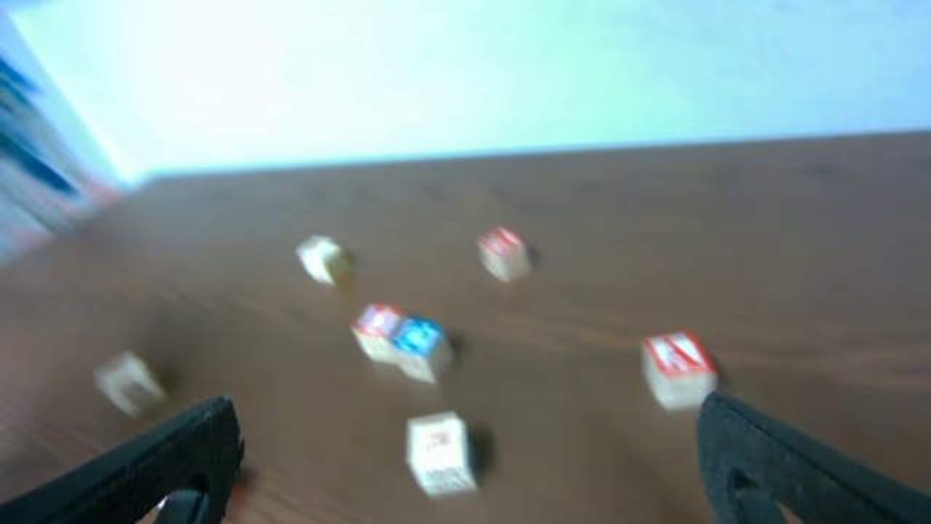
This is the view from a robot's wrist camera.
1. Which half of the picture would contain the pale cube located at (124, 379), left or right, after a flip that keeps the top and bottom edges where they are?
right
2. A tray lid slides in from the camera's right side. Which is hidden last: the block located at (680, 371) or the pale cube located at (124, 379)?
the pale cube
